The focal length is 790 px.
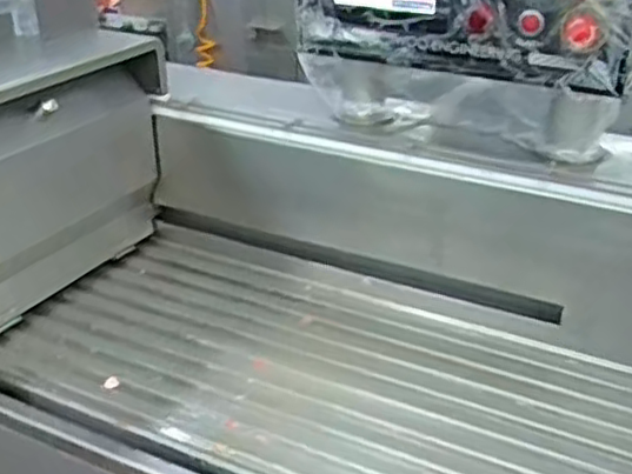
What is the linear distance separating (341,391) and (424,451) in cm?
14.5

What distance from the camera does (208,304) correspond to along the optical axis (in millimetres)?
1182

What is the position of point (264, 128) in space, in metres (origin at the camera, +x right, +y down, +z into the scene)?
(-0.078, -0.165, 1.198)

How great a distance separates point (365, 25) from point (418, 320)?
43.1cm

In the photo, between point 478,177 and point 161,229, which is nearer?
point 478,177

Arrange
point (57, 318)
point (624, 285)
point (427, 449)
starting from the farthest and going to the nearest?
point (57, 318)
point (624, 285)
point (427, 449)

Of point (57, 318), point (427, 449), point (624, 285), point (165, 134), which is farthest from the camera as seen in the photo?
point (165, 134)

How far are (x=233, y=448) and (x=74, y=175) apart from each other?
47.0cm

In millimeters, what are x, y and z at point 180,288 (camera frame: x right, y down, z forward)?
(-207, 79, 1224)

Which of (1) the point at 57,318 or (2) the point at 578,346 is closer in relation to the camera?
(2) the point at 578,346

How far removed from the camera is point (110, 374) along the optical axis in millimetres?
1038

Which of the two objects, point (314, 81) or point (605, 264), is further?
point (314, 81)

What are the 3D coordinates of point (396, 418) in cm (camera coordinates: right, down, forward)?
(9.7, 21.8, 95.4)

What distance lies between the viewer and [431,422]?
3.089 feet

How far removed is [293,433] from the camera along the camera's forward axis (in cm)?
94.2

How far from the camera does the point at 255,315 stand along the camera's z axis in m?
1.162

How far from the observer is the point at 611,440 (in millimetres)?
917

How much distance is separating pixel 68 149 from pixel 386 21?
486 mm

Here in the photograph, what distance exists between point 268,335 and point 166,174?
1.180 ft

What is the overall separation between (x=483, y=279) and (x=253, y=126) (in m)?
0.416

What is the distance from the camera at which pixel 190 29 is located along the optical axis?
2703 millimetres

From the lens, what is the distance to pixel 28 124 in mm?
1064

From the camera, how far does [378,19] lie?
1.110 meters
